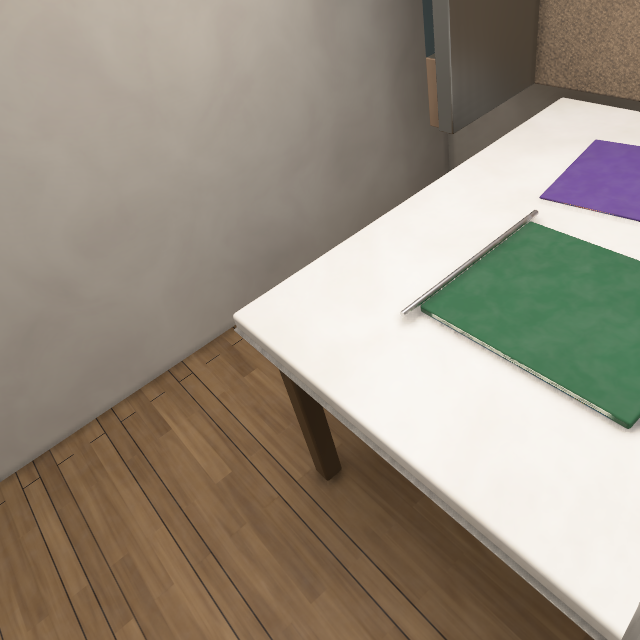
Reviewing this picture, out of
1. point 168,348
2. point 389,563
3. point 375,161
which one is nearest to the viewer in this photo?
point 389,563

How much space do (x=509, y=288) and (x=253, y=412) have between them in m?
1.203

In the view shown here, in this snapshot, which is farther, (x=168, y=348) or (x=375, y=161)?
(x=375, y=161)

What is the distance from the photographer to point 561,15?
1.934 meters

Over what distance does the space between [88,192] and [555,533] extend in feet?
5.632

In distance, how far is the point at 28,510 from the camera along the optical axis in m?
2.015

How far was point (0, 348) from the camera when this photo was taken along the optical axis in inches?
75.30

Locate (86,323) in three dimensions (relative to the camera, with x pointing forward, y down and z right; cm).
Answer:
(207.5, 1.3, -88.4)

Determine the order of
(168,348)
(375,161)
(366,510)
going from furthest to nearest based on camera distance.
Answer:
(375,161) > (168,348) > (366,510)

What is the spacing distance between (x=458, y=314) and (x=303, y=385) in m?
0.388

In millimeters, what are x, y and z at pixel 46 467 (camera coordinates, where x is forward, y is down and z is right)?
(2148, 578, -1072)

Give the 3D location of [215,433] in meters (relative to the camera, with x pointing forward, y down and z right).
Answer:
(2.105, 0.436, -0.401)

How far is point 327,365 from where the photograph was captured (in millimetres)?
1231

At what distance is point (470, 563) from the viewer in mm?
1574

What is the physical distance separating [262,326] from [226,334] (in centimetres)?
117.7

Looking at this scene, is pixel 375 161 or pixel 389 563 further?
pixel 375 161

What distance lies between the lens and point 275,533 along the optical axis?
1.759 m

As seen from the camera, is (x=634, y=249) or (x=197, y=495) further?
(x=197, y=495)

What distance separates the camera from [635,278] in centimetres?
120.8

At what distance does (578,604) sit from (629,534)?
14.0 centimetres

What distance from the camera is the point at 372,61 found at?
7.810 ft

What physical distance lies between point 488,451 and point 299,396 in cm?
66.3

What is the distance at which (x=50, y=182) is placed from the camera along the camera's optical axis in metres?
1.779
